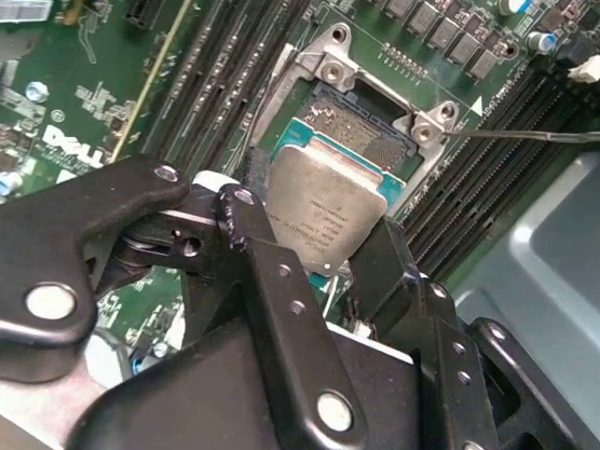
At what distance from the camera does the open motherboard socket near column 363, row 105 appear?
Depth: 179 mm.
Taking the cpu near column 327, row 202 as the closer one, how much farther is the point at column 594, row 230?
Depth difference is 32 mm.
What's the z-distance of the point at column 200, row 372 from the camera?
It's roughly 64 mm from the lens.
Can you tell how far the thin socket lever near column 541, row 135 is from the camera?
Maybe 137 mm.
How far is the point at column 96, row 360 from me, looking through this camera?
Estimated at 251 mm.
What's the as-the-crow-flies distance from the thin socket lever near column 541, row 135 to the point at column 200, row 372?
Around 128 mm, point to point.
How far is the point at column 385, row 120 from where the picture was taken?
I'd estimate 182 mm.
